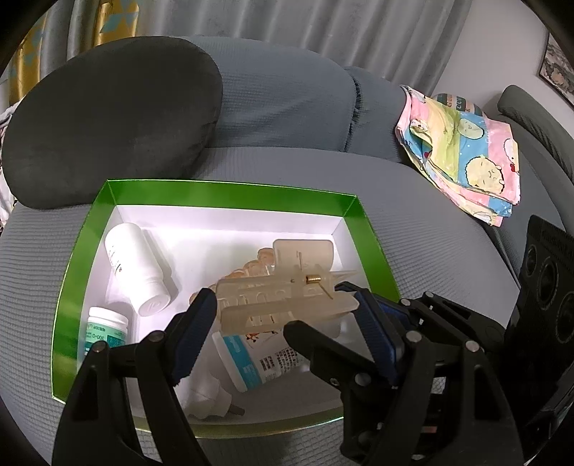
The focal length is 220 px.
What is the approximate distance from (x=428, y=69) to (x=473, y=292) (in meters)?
1.290

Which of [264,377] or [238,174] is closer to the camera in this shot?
[264,377]

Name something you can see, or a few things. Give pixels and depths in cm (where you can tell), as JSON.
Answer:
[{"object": "dark grey cushion", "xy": [108, 118]}, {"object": "blue-labelled white bottle", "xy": [252, 362], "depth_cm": 12.4}, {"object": "teal-labelled jar", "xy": [104, 332]}, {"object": "folded colourful cloth", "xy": [463, 151], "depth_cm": 55.8}, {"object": "green-walled box", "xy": [229, 193], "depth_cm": 20.2}]

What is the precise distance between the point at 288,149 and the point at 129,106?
309mm

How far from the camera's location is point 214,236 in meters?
0.232

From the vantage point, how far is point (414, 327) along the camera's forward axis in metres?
0.108

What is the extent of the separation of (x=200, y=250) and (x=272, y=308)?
152 millimetres

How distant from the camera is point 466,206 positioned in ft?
1.803

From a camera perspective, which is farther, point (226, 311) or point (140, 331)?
point (140, 331)

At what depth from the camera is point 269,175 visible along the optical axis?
342 millimetres

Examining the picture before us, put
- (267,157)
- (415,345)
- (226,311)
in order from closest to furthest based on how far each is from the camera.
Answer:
(415,345) < (226,311) < (267,157)

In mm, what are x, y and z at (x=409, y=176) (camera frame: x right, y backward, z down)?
(331, -523, -159)

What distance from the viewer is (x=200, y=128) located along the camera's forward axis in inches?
8.42

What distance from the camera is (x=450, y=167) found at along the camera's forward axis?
0.585 m

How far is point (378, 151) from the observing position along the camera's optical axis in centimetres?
53.4

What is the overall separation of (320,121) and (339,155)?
0.092m

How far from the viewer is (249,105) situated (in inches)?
14.58

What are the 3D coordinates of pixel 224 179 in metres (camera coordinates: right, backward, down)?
(-0.093, -0.305, -0.080)
